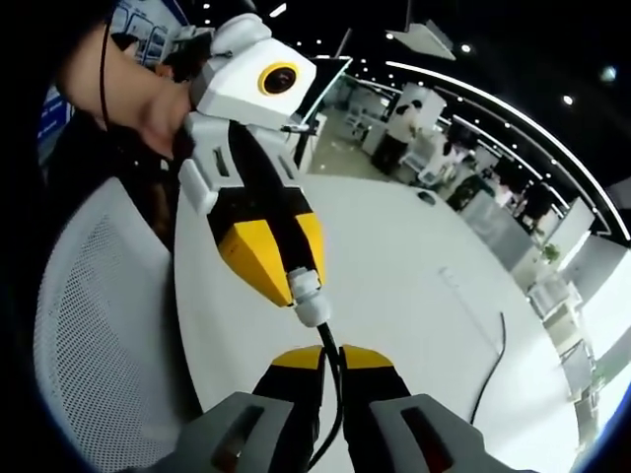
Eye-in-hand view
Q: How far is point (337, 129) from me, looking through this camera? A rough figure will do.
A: ~4359 mm.
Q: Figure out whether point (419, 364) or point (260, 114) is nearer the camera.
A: Point (260, 114).
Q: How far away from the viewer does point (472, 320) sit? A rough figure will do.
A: ~398 mm.
